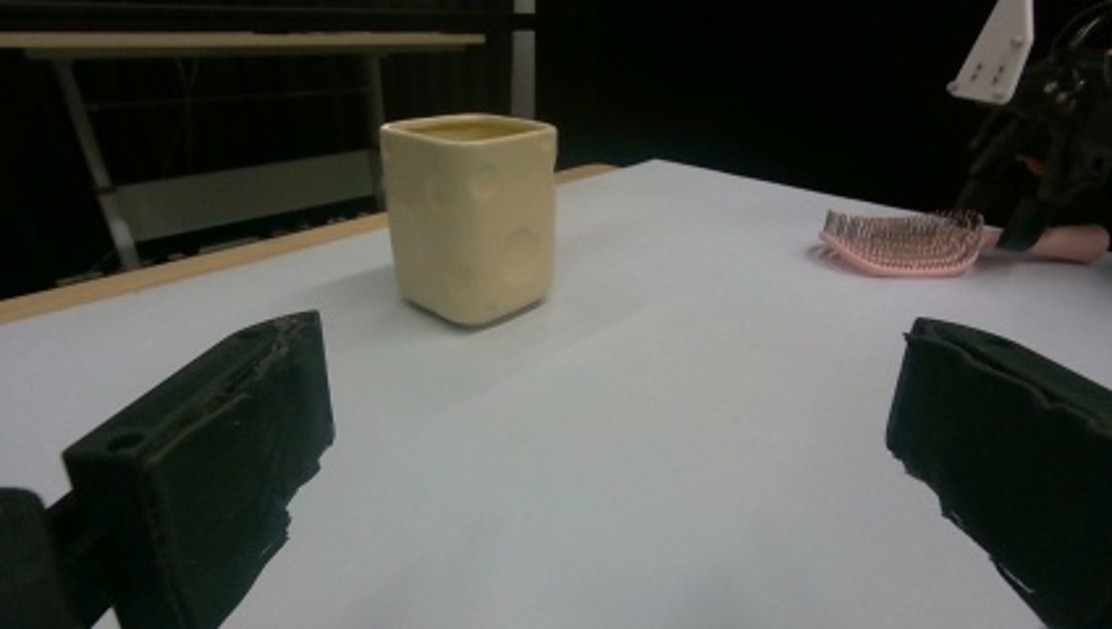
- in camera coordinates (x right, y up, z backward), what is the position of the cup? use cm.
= (-4.4, 5.2, -30.1)
